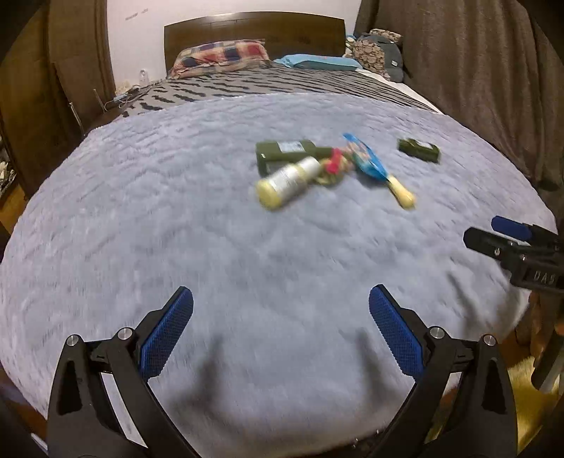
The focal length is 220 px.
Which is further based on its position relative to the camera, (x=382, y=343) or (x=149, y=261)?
(x=149, y=261)

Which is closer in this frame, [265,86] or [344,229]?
[344,229]

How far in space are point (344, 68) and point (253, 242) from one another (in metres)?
1.556

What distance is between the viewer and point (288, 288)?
170 mm

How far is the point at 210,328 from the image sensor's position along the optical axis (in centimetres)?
14.2

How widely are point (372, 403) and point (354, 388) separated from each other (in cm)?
2.1

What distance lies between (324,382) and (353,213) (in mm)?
171

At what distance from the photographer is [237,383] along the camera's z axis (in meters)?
0.118

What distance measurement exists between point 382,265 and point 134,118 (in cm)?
70.4

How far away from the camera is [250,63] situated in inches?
41.94

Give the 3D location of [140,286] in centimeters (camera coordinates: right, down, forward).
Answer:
(-12.6, 5.3, 15.7)

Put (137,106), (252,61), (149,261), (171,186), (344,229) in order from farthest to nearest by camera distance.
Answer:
1. (252,61)
2. (137,106)
3. (171,186)
4. (344,229)
5. (149,261)

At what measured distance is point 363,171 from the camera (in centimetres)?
25.7

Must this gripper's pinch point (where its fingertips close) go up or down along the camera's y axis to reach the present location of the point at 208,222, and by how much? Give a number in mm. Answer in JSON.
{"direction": "up", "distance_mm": 40}

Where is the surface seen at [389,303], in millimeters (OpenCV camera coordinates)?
(51, 36, 90)

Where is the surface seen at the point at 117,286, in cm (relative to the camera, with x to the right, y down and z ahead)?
(-15.4, 5.6, 15.4)

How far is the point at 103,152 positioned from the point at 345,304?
0.547 meters

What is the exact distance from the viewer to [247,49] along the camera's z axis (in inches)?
40.01

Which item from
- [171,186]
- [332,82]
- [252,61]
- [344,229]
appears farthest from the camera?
[252,61]

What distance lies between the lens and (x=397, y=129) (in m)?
0.414

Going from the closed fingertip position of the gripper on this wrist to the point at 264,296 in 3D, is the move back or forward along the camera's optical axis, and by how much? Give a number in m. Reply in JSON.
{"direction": "forward", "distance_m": 0.034}

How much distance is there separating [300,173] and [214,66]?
4.311 ft

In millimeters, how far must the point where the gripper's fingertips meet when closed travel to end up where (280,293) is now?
40

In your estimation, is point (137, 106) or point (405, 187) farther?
point (137, 106)

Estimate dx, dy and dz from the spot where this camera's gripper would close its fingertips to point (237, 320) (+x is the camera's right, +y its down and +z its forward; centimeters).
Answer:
(-3.4, 3.5, 1.8)

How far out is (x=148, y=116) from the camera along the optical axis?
0.474 m

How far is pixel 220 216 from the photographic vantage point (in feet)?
0.723
